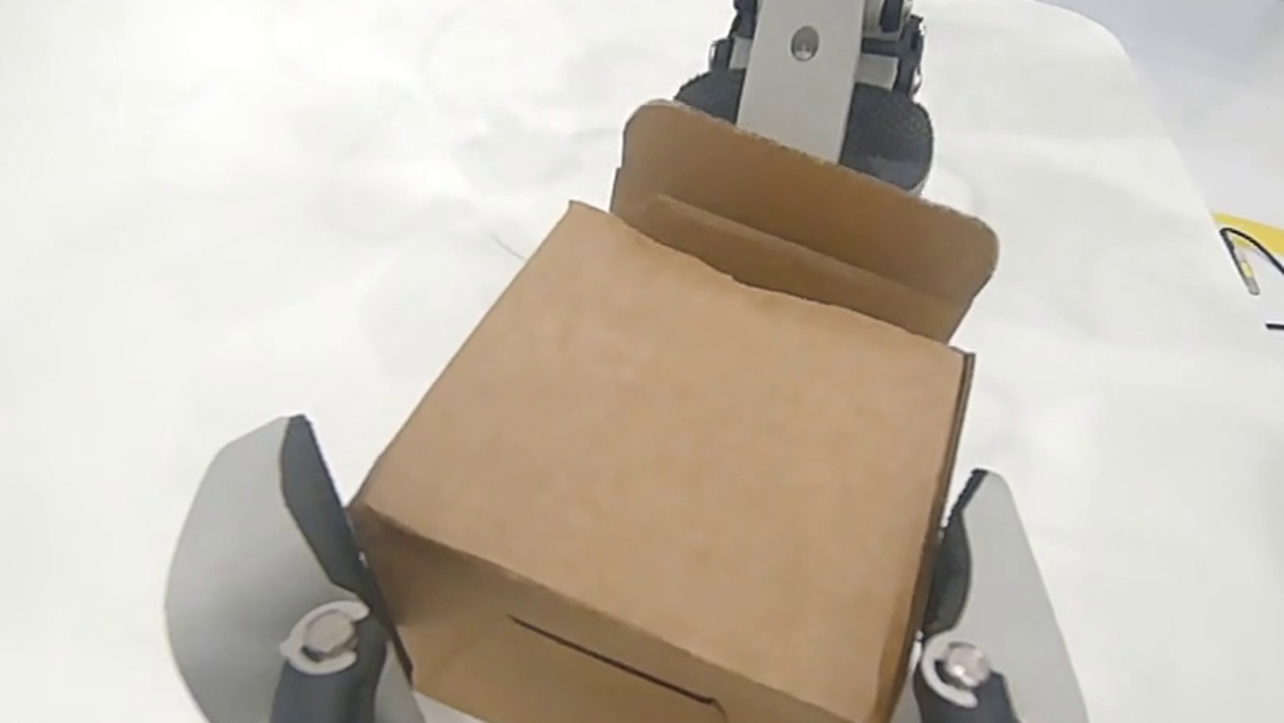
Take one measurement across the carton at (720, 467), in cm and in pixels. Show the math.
Real size ≈ 7.7 cm
Edge pixels: (460, 351), (927, 559)
Size in the image = √((927 − 460)² + (559 − 351)²) = 511 px
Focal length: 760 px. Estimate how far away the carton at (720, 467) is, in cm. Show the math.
Distance from the camera = focal length × real size ÷ size in the image = 760 × 7.7 ÷ 511 = 11.5 cm
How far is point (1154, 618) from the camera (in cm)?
20.6
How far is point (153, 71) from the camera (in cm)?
28.0
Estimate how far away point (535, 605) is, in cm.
9.9
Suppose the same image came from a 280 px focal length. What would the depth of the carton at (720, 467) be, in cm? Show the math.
Distance from the camera = focal length × real size ÷ size in the image = 280 × 7.7 ÷ 511 = 4.2 cm
